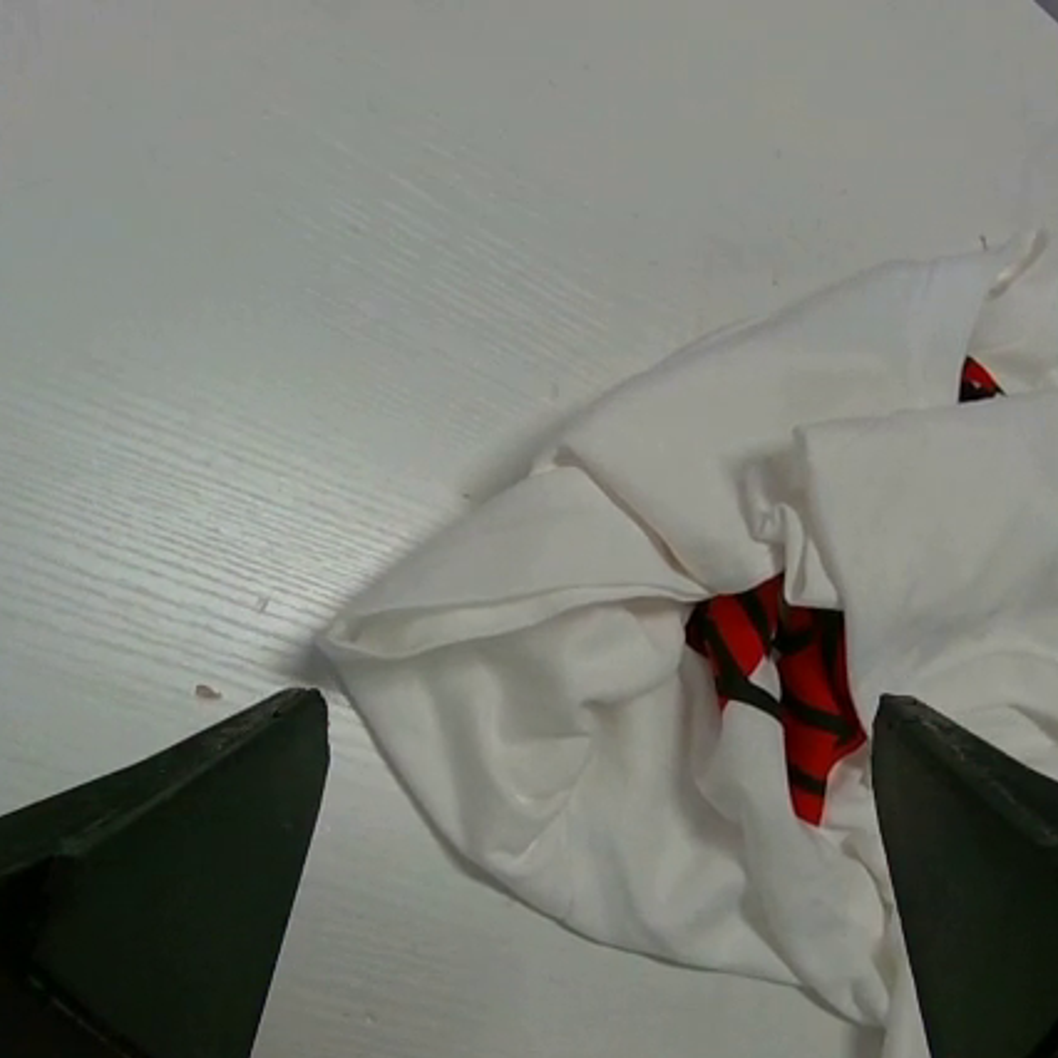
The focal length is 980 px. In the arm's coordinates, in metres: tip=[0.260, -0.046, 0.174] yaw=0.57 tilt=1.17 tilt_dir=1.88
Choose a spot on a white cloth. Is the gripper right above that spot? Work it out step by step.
White cloth: pixel (999, 565)
Spot straight below the gripper: (325, 762)
Error right in the picture ~ 0.218 m
Error up in the picture ~ 0.074 m
Picture right, in the arm's axes = (cos(yaw), sin(yaw)) = (cos(0.57), sin(0.57)) = (0.842, 0.540)
Picture up, in the arm's axes = (-sin(yaw), cos(yaw)) = (-0.540, 0.842)
Move = error right * picture right + error up * picture up = 0.218 * (0.842, 0.540) + 0.074 * (-0.540, 0.842) = (0.144, 0.180) m
Target = tip + move = (0.260, -0.046) + (0.144, 0.180) = (0.404, 0.134) m
Length of the move = sqrt(0.144**2 + 0.180**2) = 0.231 m
Lined up (within 0.02 m)? 0.231 >= 0.02, so no
